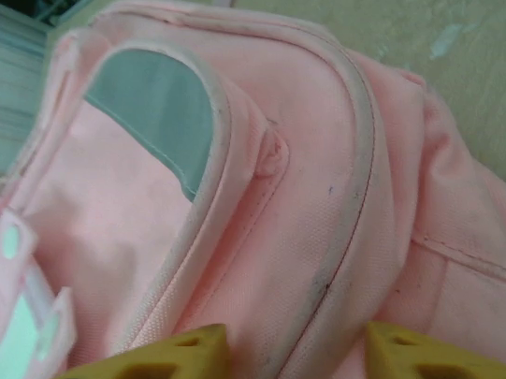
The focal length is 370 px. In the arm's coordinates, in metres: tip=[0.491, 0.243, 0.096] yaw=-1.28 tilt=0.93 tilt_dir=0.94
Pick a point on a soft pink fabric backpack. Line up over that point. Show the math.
Soft pink fabric backpack: pixel (227, 167)
Spot straight below the gripper: (297, 340)
Error right in the picture ~ -0.009 m
Error up in the picture ~ 0.043 m
Picture right, in the arm's axes = (cos(yaw), sin(yaw)) = (cos(-1.28), sin(-1.28)) = (0.287, -0.958)
Picture up, in the arm's axes = (-sin(yaw), cos(yaw)) = (0.958, 0.287)
Move = error right * picture right + error up * picture up = -0.009 * (0.287, -0.958) + 0.043 * (0.958, 0.287) = (0.039, 0.021) m
Target = tip + move = (0.491, 0.243) + (0.039, 0.021) = (0.530, 0.264) m
Distance to move = sqrt(0.039**2 + 0.021**2) = 0.044 m
Lined up to begin with (within 0.02 m)? 0.044 >= 0.02, so no
